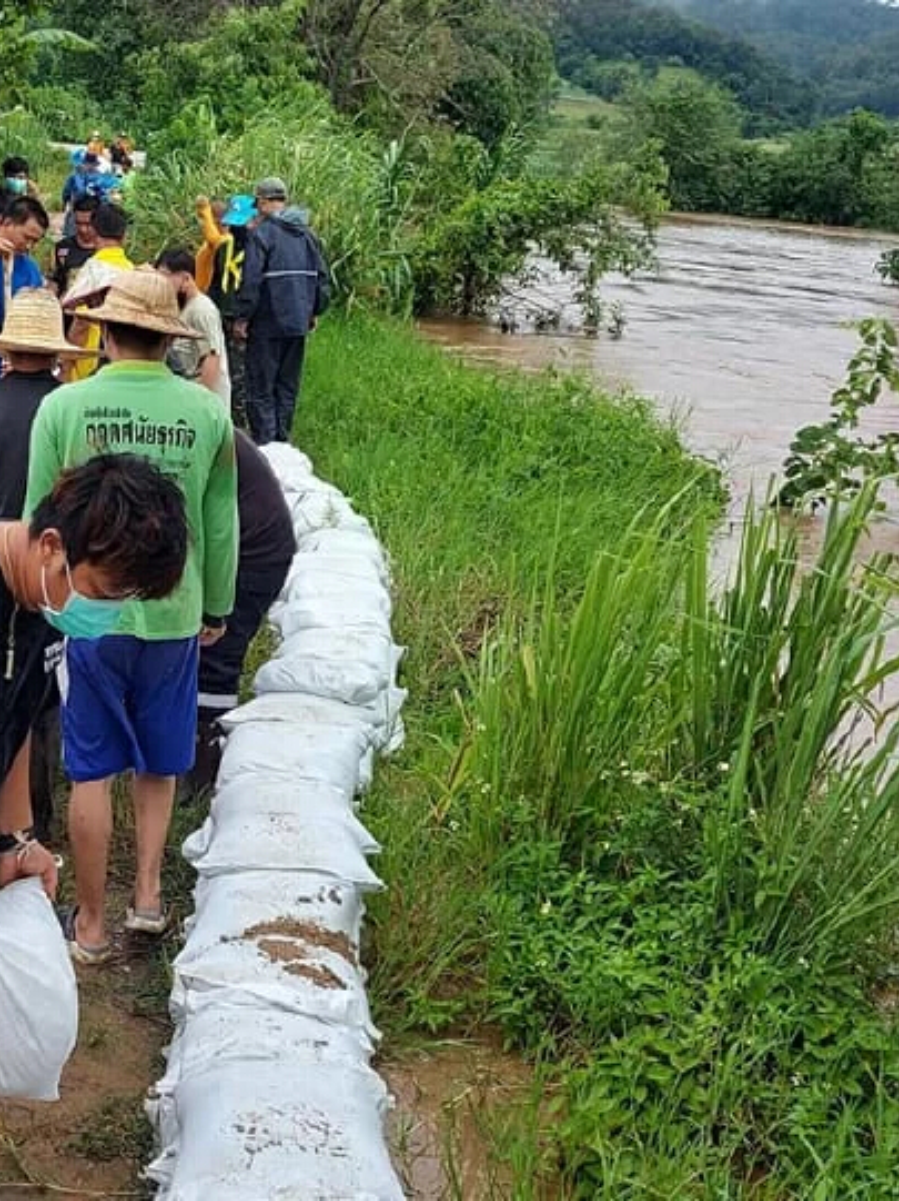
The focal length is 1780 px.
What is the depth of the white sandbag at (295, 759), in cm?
394.8
